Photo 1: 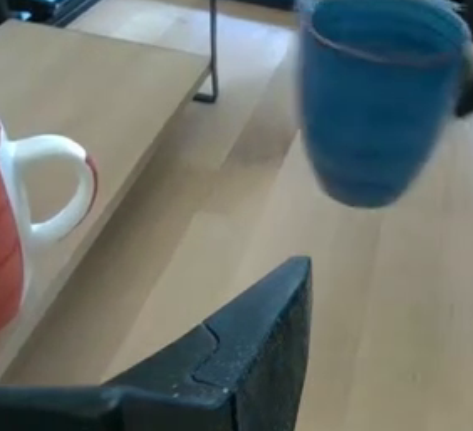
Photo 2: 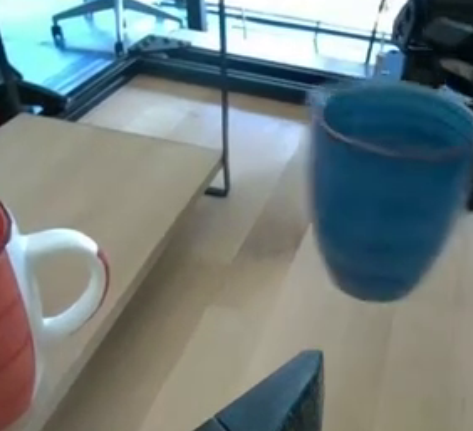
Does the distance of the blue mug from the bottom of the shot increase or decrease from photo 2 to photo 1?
increase
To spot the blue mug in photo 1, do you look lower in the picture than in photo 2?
no
